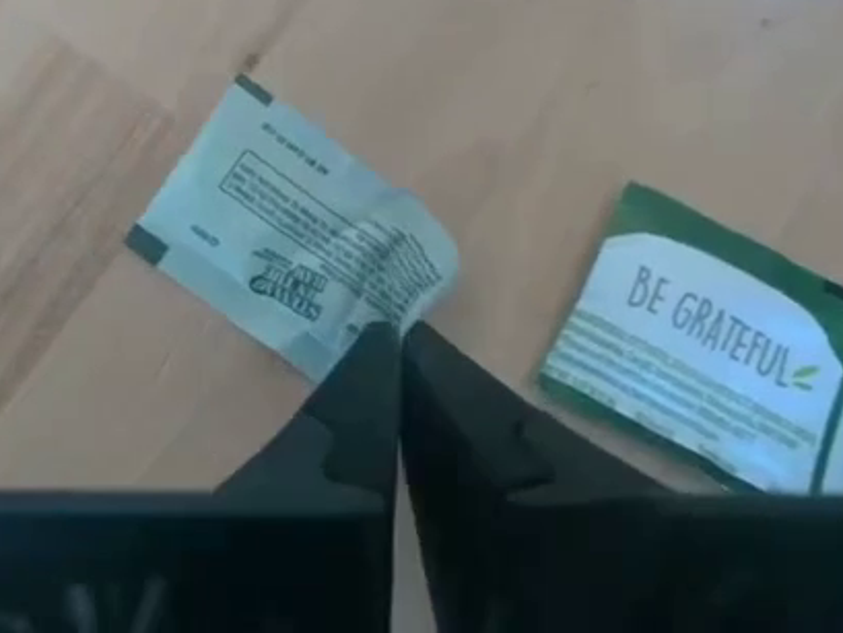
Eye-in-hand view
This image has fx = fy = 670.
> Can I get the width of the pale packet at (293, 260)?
Around 46 millimeters
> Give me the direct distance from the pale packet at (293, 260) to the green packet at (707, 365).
Around 68 millimeters
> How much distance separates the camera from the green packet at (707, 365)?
Around 106 millimeters
